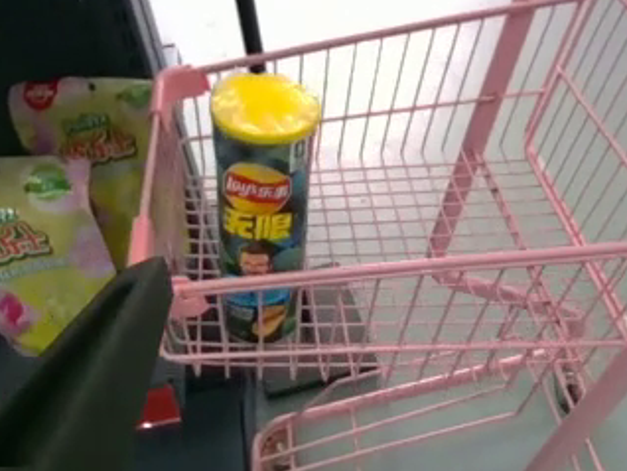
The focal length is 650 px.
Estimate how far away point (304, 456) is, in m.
1.116
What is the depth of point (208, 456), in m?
1.007
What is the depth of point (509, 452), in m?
1.156
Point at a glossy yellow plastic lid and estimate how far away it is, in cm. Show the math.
Pixel: (265, 111)
Edge pixels: (211, 109), (320, 109)
Size in the image = 320 − 211 = 109 px
Real size ≈ 6.7 cm
Distance from the camera = focal length × real size ÷ size in the image = 650 × 6.7 ÷ 109 = 40.0 cm
